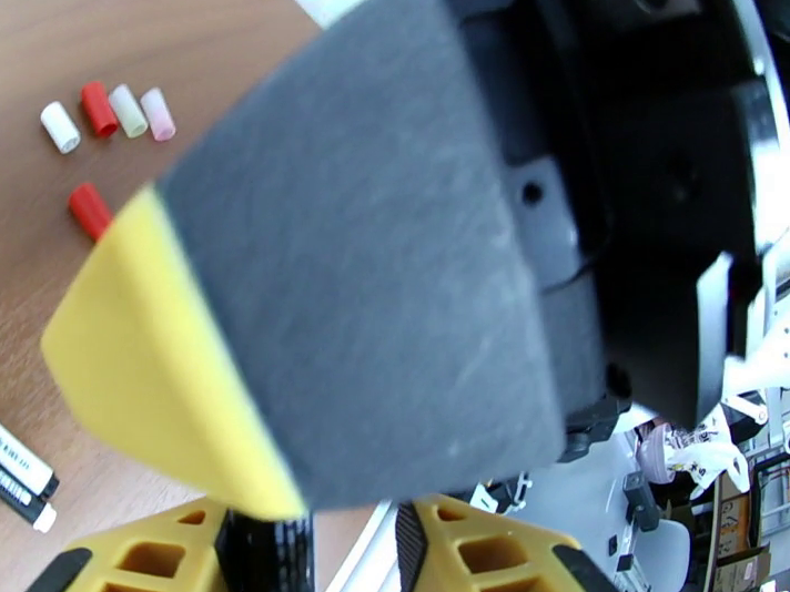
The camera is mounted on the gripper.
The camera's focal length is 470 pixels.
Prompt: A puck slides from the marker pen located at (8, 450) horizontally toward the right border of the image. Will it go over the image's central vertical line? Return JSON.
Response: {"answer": "yes"}

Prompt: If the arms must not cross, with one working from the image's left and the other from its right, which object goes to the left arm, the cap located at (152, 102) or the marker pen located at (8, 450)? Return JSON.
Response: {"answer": "the marker pen"}

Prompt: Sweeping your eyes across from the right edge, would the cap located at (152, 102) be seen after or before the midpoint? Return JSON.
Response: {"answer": "after"}

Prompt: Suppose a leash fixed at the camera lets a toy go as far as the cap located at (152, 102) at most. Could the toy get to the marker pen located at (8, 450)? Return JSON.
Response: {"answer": "yes"}

